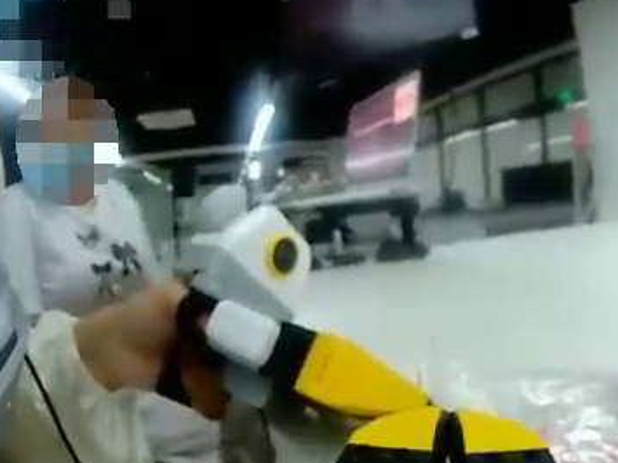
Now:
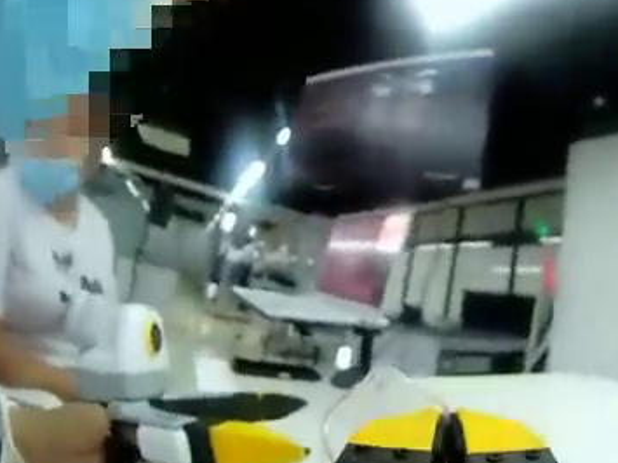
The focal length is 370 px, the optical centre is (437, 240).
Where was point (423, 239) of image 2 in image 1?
[449, 131]
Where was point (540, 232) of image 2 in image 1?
[563, 98]
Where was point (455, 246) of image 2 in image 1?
[482, 131]
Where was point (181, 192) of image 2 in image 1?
[200, 161]
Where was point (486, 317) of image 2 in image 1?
[527, 191]
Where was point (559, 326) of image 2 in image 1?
[601, 182]
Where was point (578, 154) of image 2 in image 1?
[582, 12]
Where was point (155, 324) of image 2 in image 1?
moved
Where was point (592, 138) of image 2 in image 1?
out of view
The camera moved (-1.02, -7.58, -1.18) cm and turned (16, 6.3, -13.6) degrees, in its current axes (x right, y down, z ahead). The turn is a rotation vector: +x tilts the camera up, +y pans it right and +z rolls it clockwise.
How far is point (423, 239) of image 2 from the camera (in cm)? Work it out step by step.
Same point in image 1: (449, 131)
Lens distortion: small
Without the rotation = (449, 131) rotated by (-16, -6.3, 13.6) degrees = (421, 237)
Disparity in x = 421 - 423 = -2 px, too small to triangulate
Depth by eye ≈ 519.1 cm
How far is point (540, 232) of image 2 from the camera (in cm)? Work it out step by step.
Same point in image 1: (563, 98)
Lens distortion: too large to triangulate
Depth by eye ≈ 402.7 cm
